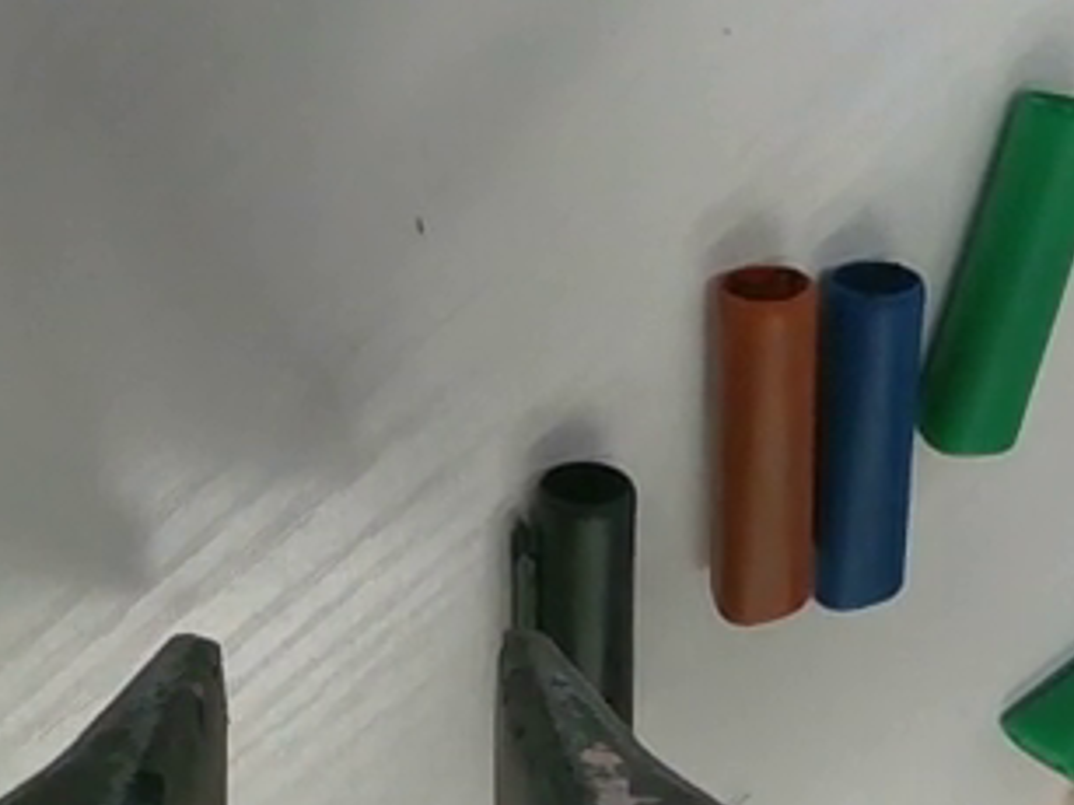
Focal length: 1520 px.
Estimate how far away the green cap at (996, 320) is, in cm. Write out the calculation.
True span ≈ 4.2 cm
Opposite edges: (955, 452), (1068, 95)
Span in the image = √((1068 − 955)² + (452 − 95)²) = 374 px
Distance = focal length × true span / span in the image = 1520 × 4.2 / 374 = 17.1 cm
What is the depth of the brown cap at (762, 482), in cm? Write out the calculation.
True span ≈ 4.2 cm
Opposite edges: (761, 621), (766, 267)
Span in the image = √((766 − 761)² + (621 − 267)²) = 354 px
Distance = focal length × true span / span in the image = 1520 × 4.2 / 354 = 18.0 cm
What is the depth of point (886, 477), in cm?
17.6
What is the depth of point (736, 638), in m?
0.194
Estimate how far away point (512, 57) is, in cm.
14.4
